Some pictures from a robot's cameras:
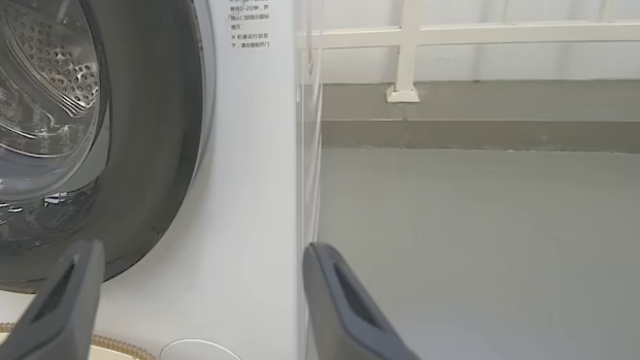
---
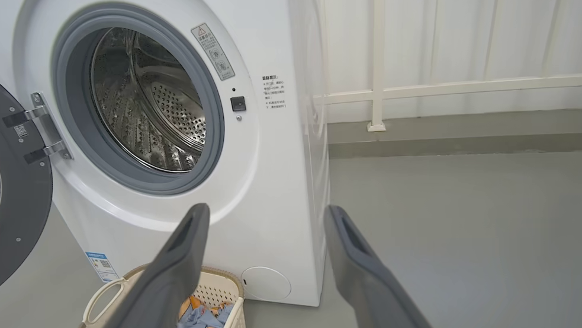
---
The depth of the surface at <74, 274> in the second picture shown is 0.78 m.
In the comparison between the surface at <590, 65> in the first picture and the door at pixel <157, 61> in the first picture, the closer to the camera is the door at pixel <157, 61> in the first picture.
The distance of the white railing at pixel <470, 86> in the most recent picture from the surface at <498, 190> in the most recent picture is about 0.42 m.
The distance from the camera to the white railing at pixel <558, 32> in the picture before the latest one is 1.20 m.
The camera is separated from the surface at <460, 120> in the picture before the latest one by 1.20 m.
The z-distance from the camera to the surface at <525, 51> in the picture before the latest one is 1.31 m.
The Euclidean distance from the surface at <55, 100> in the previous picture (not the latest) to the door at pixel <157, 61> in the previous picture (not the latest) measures 0.17 m.
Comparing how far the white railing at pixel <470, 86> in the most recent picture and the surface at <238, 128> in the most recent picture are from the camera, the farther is the white railing at pixel <470, 86> in the most recent picture.
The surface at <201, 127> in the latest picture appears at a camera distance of 0.83 m.
